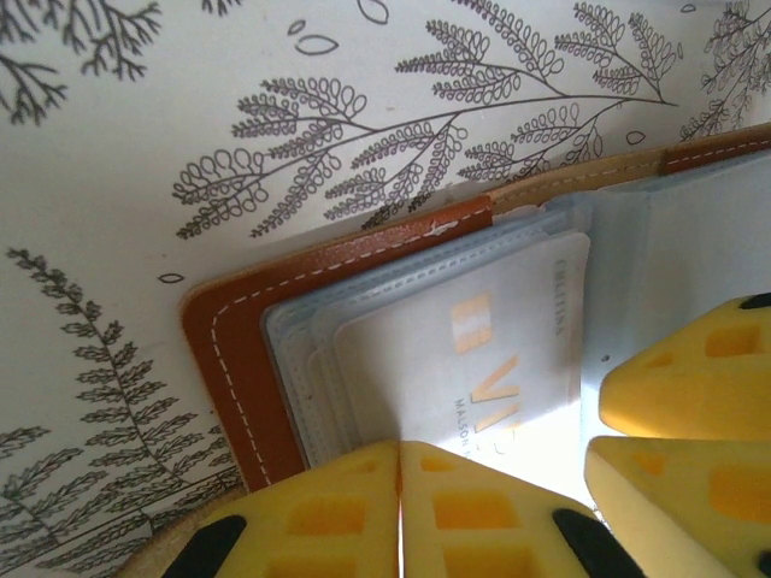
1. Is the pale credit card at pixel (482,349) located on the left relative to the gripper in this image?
no
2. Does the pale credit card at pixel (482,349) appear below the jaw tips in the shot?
no
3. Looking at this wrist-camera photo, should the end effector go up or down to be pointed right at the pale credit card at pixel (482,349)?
up
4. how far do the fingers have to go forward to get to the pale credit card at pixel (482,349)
0.9cm
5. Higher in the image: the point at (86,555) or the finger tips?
the finger tips
